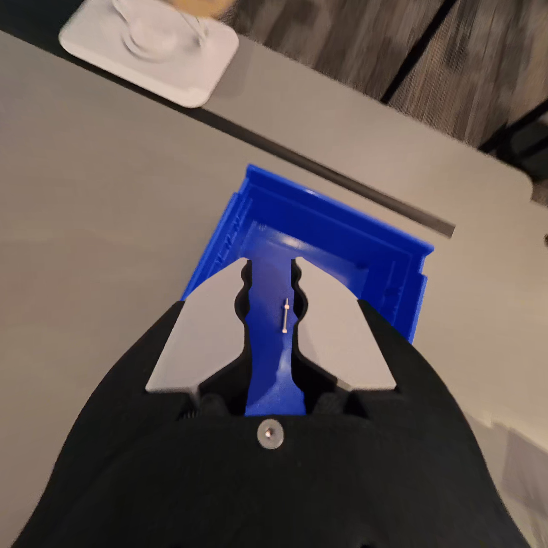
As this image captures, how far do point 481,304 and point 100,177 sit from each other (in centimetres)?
58.4

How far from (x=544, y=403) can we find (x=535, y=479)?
0.109 metres

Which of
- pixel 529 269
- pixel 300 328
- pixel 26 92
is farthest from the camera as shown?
pixel 529 269

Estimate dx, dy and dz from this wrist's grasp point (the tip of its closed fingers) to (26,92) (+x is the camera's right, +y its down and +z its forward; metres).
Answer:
(-0.341, -0.245, 0.172)

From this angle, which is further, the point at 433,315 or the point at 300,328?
the point at 433,315

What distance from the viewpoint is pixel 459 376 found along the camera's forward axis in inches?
12.85

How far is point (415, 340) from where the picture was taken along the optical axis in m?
0.328

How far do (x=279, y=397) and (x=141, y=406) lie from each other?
0.265 metres

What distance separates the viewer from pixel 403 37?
1.409m

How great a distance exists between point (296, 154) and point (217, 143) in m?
0.121

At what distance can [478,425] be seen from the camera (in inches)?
12.65

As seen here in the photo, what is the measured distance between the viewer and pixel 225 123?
0.350 meters

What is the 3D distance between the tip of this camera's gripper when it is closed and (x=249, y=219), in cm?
17.9

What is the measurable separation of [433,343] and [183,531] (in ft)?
1.266

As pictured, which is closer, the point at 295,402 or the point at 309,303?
the point at 309,303

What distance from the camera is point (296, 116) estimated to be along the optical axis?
1.207 ft

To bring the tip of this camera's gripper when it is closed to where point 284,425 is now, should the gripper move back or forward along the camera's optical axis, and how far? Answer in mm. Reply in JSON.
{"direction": "back", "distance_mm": 93}

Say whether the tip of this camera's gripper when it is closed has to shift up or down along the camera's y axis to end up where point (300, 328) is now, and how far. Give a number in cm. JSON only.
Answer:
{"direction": "down", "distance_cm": 2.6}

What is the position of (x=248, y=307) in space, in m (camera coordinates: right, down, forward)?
(-0.012, 0.016, 0.111)

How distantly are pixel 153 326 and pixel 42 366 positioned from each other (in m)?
0.301

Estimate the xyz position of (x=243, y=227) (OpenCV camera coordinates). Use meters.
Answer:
(-0.038, -0.059, 0.292)

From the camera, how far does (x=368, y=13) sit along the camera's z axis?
140.9 cm

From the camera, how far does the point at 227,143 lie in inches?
13.56

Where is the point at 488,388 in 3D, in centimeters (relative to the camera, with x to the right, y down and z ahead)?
(31.0, 16.6, 33.2)

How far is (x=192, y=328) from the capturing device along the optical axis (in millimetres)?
82

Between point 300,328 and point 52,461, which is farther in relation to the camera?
point 52,461

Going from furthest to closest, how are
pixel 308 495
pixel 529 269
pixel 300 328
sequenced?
pixel 529 269
pixel 300 328
pixel 308 495
